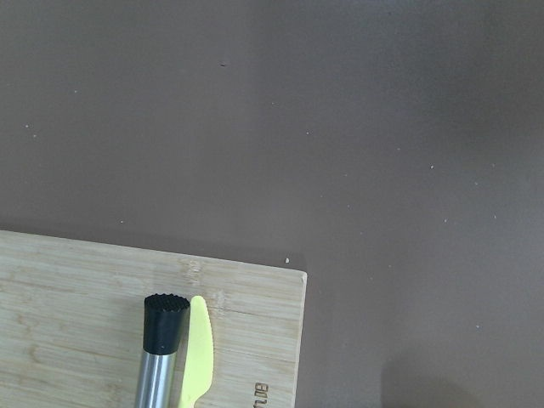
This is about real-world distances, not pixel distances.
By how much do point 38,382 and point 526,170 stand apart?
415 millimetres

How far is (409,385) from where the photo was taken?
0.290 metres

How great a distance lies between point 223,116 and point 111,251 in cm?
14.0

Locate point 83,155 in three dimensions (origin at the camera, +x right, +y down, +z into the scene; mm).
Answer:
(-161, -40, 334)

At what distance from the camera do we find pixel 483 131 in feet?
0.904

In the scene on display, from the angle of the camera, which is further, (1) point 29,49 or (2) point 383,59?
(1) point 29,49

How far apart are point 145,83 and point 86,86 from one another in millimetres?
55

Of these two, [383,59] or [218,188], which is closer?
[383,59]

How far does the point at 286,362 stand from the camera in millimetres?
290

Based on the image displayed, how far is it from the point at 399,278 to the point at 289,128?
0.139 meters

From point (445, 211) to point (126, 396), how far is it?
0.287 metres

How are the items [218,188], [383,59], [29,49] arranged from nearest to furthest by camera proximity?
[383,59] → [218,188] → [29,49]

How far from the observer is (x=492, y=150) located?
0.902ft

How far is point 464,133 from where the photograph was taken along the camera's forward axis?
278mm

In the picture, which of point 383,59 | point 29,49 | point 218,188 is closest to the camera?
point 383,59

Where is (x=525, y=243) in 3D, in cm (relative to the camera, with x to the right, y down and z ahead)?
(17.6, 2.8, 27.3)

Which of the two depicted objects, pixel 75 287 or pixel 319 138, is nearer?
pixel 319 138

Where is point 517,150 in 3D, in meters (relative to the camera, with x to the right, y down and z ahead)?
(0.169, -0.036, 0.272)

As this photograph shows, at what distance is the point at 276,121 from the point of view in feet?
0.991

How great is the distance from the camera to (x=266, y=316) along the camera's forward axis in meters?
0.292

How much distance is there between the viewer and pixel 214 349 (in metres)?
0.299

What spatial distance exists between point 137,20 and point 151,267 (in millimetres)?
201

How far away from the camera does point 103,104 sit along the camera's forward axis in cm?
32.9
